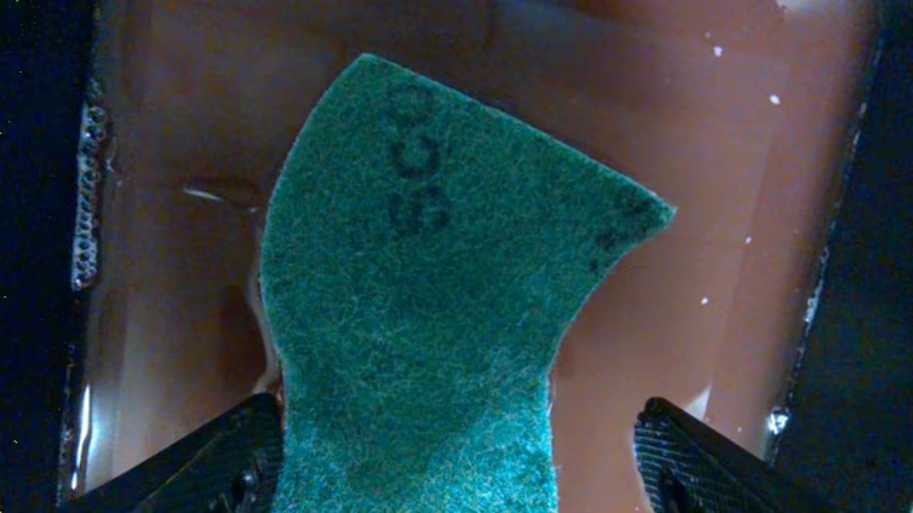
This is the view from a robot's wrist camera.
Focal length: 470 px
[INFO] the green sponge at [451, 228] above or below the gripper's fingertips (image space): above
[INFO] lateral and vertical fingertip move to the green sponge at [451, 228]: left 0.1 cm and up 4.1 cm
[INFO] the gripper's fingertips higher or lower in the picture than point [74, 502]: higher
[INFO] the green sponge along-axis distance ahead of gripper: 0.5 cm
